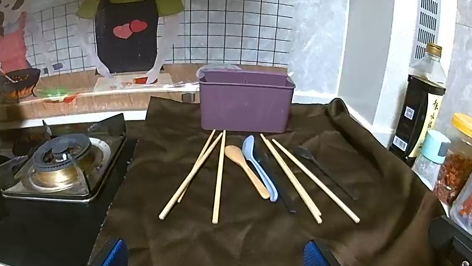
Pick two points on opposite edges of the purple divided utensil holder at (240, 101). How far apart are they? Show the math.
True size ≈ 18.0 cm
Opposite edges: (200, 98), (291, 103)
Size in the image = √((291 − 200)² + (103 − 98)²) = 91 px
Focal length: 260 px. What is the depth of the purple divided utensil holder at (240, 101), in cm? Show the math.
Depth = focal length × true size / size in the image = 260 × 18.0 / 91 = 51.4 cm
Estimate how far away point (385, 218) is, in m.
0.311
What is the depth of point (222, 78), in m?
0.529
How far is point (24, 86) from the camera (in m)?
0.581
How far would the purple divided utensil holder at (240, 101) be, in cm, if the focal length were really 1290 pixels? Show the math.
Depth = focal length × true size / size in the image = 1290 × 18.0 / 91 = 255.2 cm
